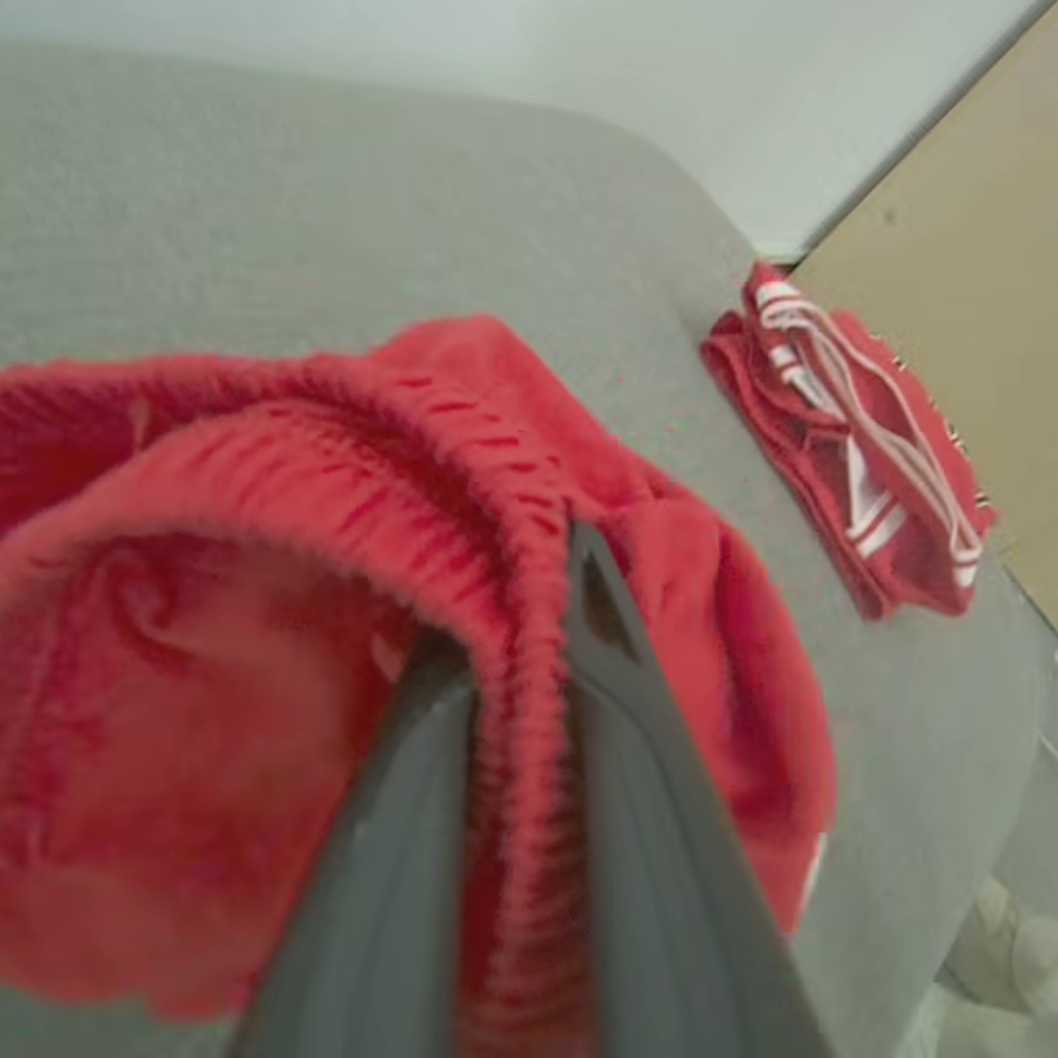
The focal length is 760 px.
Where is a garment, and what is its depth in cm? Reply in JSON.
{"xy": [827, 395], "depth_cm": 36.7}
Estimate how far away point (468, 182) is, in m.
0.357
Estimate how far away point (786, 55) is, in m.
0.792
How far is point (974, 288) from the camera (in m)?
1.133
